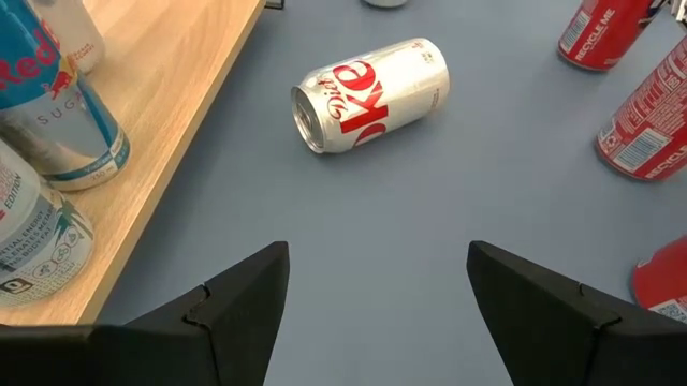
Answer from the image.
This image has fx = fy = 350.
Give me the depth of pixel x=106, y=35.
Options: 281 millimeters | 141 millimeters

281 millimeters

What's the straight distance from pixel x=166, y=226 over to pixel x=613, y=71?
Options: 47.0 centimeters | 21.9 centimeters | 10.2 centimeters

47.0 centimeters

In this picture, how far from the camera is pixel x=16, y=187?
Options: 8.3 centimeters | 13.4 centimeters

13.4 centimeters

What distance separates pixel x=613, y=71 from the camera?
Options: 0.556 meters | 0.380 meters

0.380 meters

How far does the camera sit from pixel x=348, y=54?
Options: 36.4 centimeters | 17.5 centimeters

36.4 centimeters

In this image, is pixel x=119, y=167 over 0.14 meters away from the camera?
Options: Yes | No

Yes

